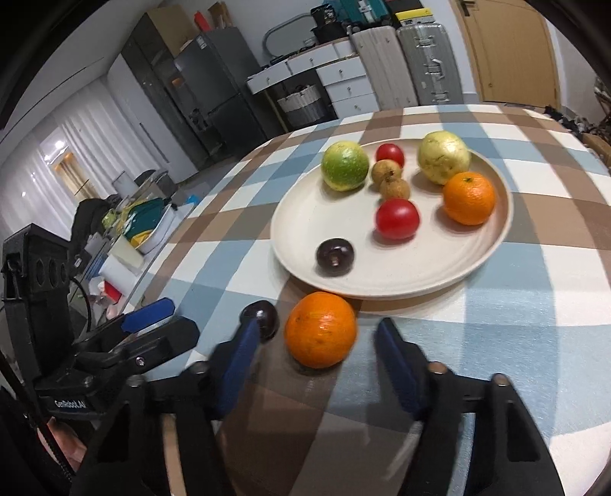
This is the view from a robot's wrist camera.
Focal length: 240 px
If pixel size alone were used to judge real size, would that method overestimate or underestimate the orange seen at (321, 324) relative to the green-yellow fruit seen at (344, 166)?
=> Overestimate.
If air were blown at the plate seen at (446, 250) from the photo's middle outward, which way would the plate seen at (446, 250) be pushed, left or right?
=> Right.
